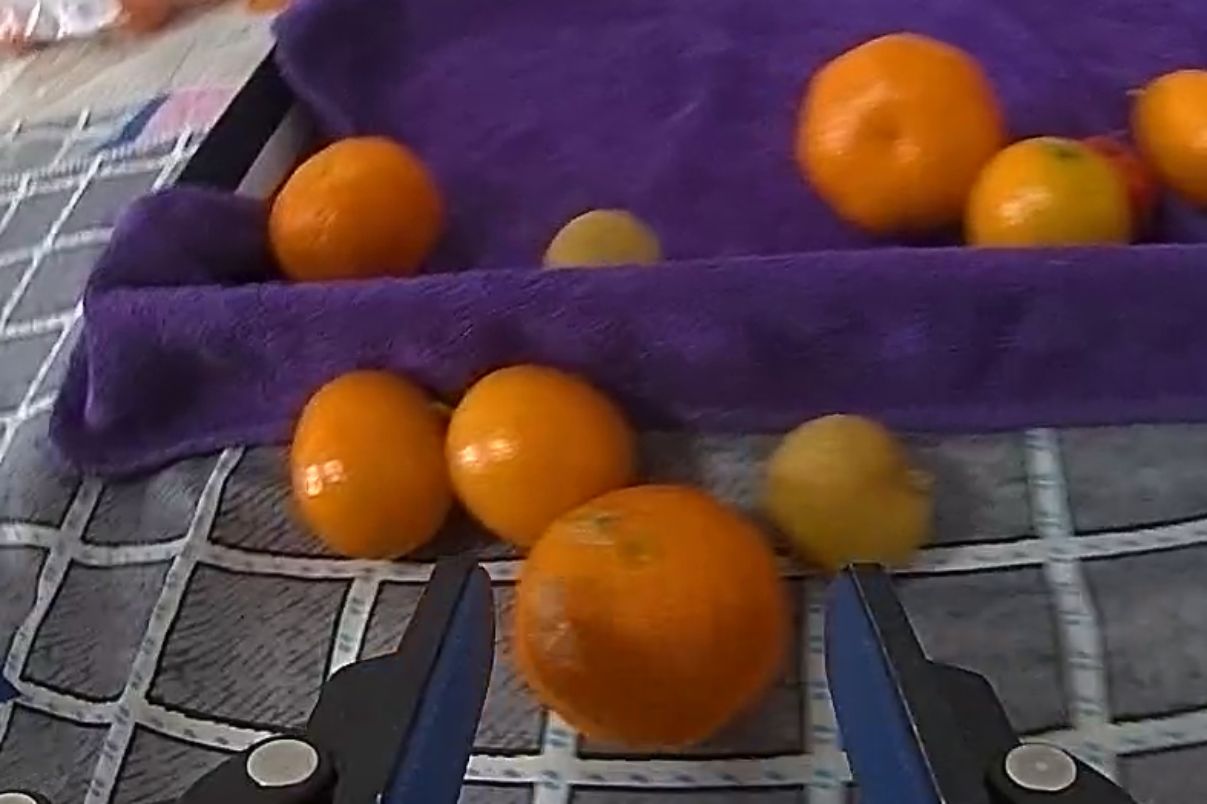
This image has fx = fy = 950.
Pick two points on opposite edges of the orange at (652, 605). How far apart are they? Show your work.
Actual size ≈ 4.0 cm
Endpoints: (652, 484), (652, 751)
Apparent size = 751 − 484 = 267 px
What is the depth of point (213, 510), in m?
0.183
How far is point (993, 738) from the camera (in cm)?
8.1
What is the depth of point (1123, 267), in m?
0.145
